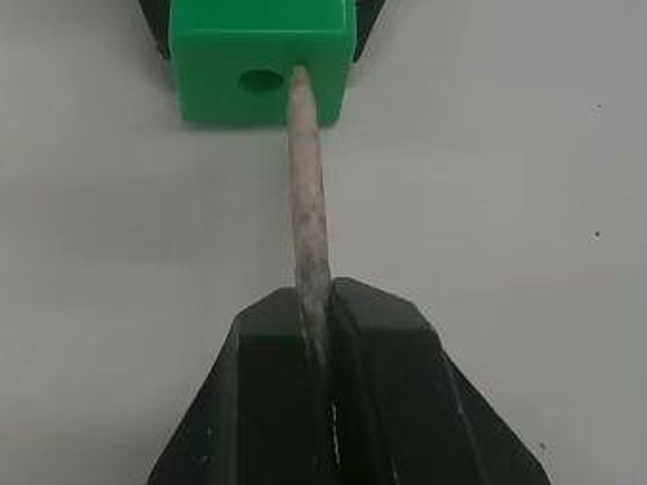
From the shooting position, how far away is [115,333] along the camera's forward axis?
0.382 ft

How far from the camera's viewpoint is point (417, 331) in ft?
0.256

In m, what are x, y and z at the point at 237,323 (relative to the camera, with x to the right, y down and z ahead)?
(-0.009, 0.009, 0.081)

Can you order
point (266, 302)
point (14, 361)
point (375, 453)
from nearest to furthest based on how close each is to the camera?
point (375, 453)
point (266, 302)
point (14, 361)

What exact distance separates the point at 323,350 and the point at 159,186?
0.176ft

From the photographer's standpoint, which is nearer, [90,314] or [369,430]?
[369,430]

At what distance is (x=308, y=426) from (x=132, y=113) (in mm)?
84

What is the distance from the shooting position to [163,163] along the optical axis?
0.426 ft

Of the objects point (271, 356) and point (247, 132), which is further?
point (247, 132)

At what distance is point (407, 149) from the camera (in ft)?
0.439

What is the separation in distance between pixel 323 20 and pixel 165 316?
51 mm

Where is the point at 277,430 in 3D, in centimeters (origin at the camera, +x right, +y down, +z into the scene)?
(-0.4, 1.6, 6.5)

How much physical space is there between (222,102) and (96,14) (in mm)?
37

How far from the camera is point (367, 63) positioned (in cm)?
14.1

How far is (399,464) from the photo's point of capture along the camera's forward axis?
6.3 centimetres

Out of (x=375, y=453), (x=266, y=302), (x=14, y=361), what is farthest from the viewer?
(x=14, y=361)

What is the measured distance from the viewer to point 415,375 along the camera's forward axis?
7.2 cm

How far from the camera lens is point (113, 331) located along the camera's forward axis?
11.7 centimetres

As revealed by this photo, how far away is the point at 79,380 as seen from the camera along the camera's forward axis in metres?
0.113

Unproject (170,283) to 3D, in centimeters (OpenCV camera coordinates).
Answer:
(-2.5, 0.7, 12.1)

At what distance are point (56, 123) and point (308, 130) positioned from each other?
4.7 cm

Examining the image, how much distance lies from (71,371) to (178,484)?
2.21 inches

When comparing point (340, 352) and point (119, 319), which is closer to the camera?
point (340, 352)
